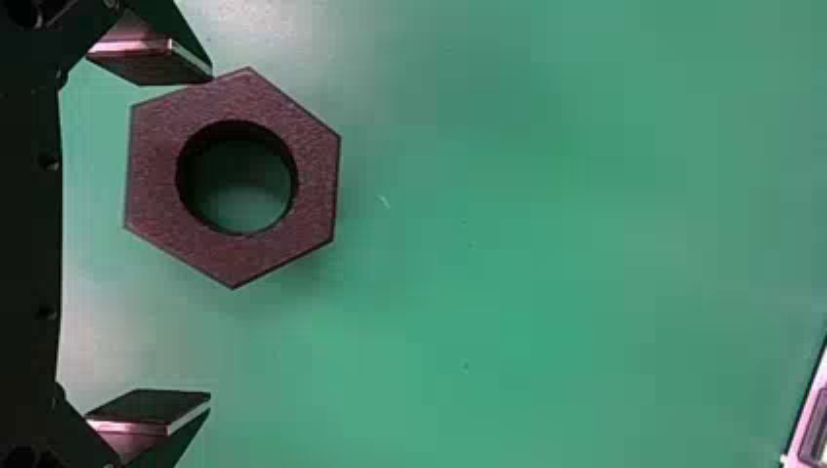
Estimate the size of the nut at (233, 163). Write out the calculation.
True size ~ 9.2 cm
Endpoints: (226, 283), (239, 71)
Size in the image = sqrt((239 - 226)**2 + (283 - 71)**2) = 212 px
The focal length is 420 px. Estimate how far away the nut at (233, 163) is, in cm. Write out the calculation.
Depth = focal length * true size / size in the image = 420 * 9.2 / 212 = 18.2 cm
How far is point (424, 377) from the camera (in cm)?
27.3
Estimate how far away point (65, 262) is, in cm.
20.4
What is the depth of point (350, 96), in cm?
24.9
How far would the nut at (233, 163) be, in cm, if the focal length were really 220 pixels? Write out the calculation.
Depth = focal length * true size / size in the image = 220 * 9.2 / 212 = 9.5 cm
